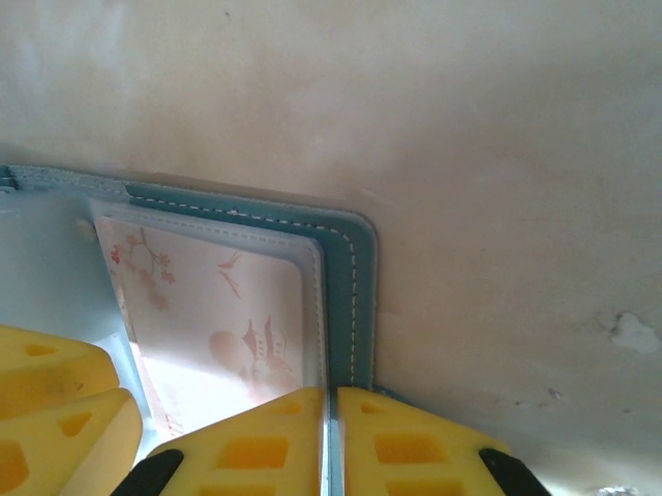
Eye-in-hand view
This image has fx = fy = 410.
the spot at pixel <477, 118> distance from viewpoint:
2 in.
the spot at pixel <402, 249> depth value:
3 in.
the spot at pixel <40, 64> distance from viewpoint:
4 in.
